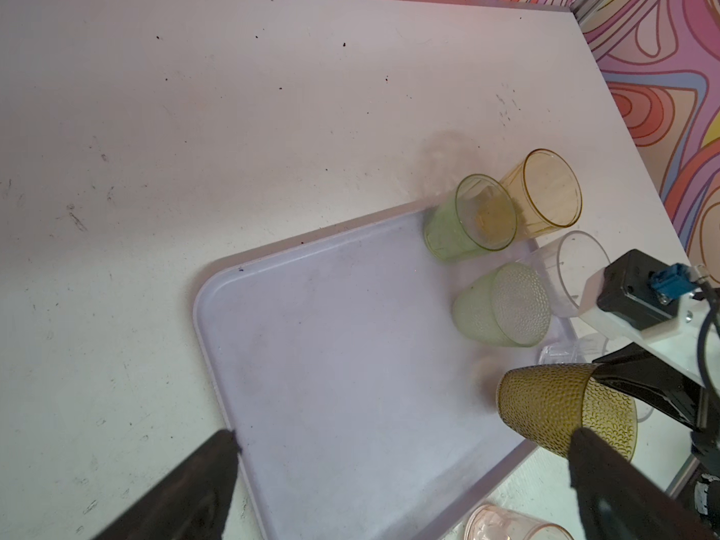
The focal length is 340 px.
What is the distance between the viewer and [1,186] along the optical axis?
0.900 ft

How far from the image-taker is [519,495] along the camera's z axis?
34.5cm

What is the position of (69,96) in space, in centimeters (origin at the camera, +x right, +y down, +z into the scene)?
(-22.9, -13.0, 30.0)

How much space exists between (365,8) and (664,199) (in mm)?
646

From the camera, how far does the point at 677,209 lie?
0.584m

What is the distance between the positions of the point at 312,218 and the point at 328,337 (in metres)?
0.108

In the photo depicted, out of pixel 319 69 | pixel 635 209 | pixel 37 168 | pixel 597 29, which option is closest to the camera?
pixel 37 168

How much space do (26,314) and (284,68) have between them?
28.9 centimetres

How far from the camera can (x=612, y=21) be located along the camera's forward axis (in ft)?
1.945

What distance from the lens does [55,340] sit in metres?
0.264

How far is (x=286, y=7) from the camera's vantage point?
0.384m

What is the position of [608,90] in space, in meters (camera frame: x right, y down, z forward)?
(0.472, -0.318, 0.580)

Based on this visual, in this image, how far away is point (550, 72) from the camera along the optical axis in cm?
52.9

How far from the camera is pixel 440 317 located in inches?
14.12

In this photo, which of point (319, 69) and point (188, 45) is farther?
point (319, 69)

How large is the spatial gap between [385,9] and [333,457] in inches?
19.31

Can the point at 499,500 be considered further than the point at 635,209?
No
